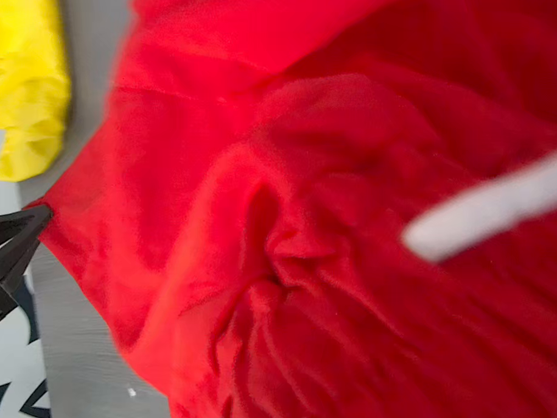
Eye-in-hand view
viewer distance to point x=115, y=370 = 50 centimeters
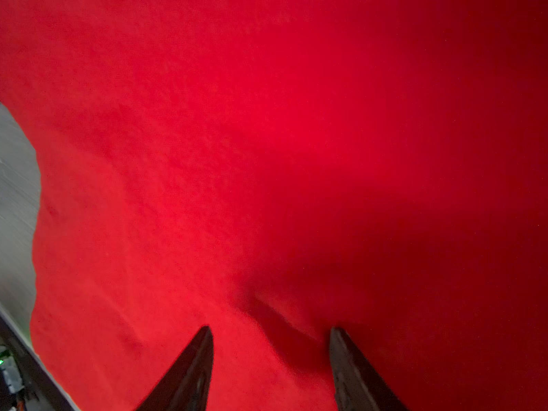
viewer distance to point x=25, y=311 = 25 centimeters
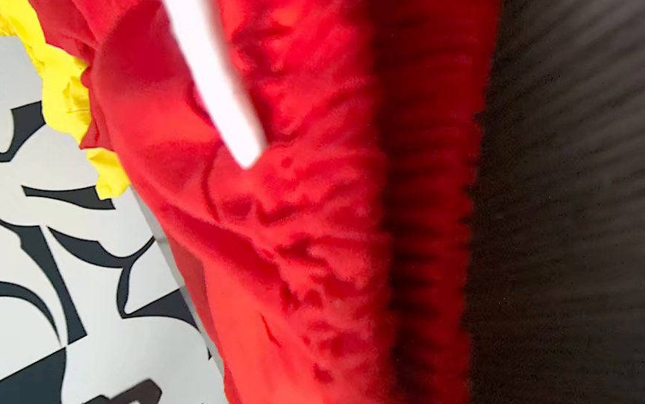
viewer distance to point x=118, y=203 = 86 centimeters
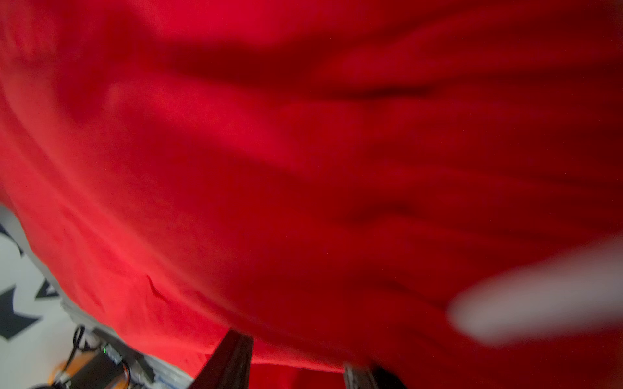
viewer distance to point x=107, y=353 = 40 centimeters
